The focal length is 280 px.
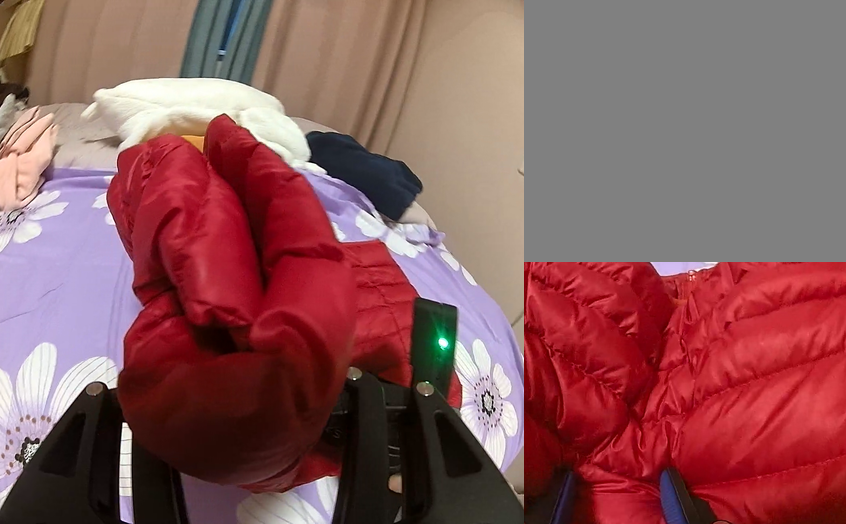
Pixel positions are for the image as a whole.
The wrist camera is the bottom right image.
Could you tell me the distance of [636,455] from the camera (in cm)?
11.9

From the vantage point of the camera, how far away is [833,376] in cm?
9.2

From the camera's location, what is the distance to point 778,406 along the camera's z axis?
0.098m

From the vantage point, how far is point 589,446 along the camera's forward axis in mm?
114

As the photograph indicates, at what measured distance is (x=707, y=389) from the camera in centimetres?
12.3

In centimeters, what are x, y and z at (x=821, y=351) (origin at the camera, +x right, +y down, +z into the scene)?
(5.5, -1.6, 9.9)

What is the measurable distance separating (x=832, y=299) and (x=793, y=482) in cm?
7.5

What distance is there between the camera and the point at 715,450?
109 mm

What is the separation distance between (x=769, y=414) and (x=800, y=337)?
33mm

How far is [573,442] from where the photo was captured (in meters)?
0.111

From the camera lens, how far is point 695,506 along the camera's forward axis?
0.088 meters

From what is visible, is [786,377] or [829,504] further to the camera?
[786,377]

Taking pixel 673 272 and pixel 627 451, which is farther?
pixel 673 272

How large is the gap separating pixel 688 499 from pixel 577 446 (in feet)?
0.180

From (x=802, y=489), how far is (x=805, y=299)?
0.255 ft

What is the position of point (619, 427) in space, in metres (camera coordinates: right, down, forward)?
(-0.029, 0.016, 0.121)

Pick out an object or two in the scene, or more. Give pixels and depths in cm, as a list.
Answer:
- jacket (797, 391): 9.7 cm

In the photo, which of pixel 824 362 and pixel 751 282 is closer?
pixel 824 362
